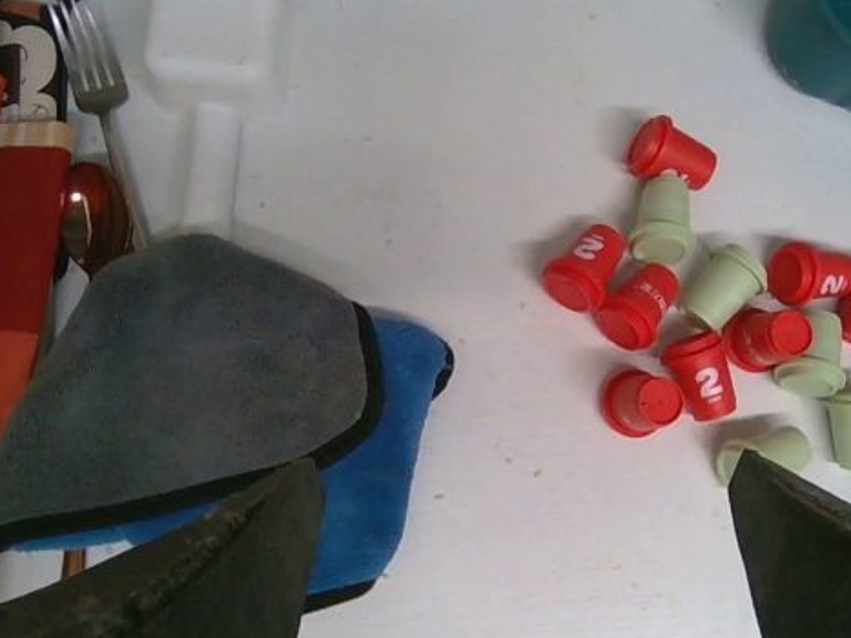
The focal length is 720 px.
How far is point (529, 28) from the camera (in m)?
0.42
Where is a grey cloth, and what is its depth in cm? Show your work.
Location: (206, 367)
Edge pixels: (13, 414), (368, 324)
Span in the image = sqrt((368 - 13)**2 + (414 - 324)**2) = 366 px
Real span ~ 15.9 cm
Distance = focal length * real span / span in the image = 720 * 15.9 / 366 = 31.3 cm
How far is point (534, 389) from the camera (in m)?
0.39
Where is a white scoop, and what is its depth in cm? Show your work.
Location: (217, 19)
Edge pixels: (154, 82), (285, 86)
Span in the image = sqrt((285 - 154)**2 + (86 - 82)**2) = 131 px
Real span ~ 6.4 cm
Distance = focal length * real span / span in the image = 720 * 6.4 / 131 = 35.2 cm
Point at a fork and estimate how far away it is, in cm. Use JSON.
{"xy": [88, 51], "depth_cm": 37.5}
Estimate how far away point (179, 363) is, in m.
0.33
